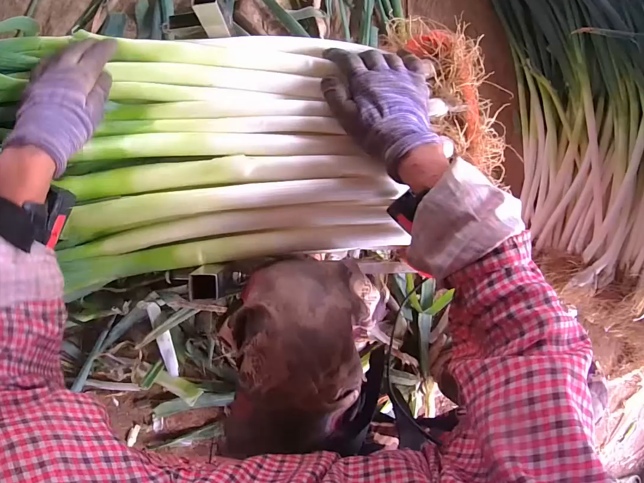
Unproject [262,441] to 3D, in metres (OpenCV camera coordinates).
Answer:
(-0.053, 0.207, 0.337)

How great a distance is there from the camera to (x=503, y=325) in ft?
0.831

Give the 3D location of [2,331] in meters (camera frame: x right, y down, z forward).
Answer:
(-0.225, 0.068, 0.184)

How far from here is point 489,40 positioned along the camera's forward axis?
73.9 cm

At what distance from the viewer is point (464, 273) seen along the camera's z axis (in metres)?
0.285

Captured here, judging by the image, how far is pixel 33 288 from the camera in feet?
0.673

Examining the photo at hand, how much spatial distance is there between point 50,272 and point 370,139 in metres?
0.303

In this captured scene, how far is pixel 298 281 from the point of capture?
0.311 meters

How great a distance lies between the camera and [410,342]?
2.514ft

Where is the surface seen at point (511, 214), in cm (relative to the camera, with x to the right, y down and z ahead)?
(16.5, -2.2, 28.7)

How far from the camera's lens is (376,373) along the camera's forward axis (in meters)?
0.536

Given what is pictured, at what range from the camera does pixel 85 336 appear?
709mm

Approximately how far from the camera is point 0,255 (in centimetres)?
18.2
